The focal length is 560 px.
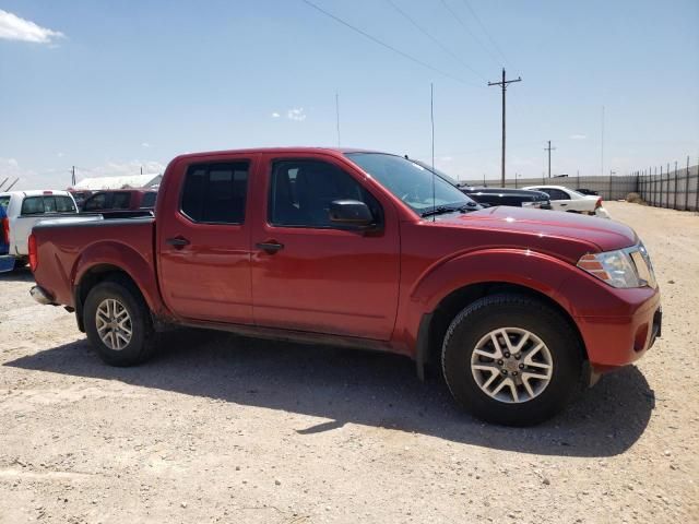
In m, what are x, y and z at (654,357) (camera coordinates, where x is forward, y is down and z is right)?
(4.71, 0.81, 2.59)

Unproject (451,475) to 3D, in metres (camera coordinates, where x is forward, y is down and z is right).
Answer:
(3.02, 1.16, 0.56)

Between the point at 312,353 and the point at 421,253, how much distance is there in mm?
1943

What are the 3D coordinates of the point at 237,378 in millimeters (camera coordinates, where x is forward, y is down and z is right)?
(4672, 978, -942)

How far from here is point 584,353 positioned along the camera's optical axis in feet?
11.3

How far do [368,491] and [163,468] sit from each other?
1207 millimetres

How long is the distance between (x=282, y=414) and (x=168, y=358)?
1.89 meters

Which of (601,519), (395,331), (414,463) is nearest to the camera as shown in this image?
(601,519)

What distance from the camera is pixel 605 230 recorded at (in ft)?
11.9

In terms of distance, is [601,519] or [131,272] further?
[131,272]

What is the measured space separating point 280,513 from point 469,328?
1.60 meters

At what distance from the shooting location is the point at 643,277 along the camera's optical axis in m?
3.55

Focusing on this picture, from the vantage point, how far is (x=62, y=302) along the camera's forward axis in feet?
17.9

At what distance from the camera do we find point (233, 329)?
14.9 ft

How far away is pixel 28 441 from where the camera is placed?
3609mm

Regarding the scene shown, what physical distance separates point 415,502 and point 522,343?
4.01 ft

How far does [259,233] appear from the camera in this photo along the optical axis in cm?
426

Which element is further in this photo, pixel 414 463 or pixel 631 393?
pixel 631 393

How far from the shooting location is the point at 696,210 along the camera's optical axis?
28.4 m

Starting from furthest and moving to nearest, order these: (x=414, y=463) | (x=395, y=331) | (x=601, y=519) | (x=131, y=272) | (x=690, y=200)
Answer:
(x=690, y=200)
(x=131, y=272)
(x=395, y=331)
(x=414, y=463)
(x=601, y=519)

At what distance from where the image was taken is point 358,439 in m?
3.48

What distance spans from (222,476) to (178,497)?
0.27 m
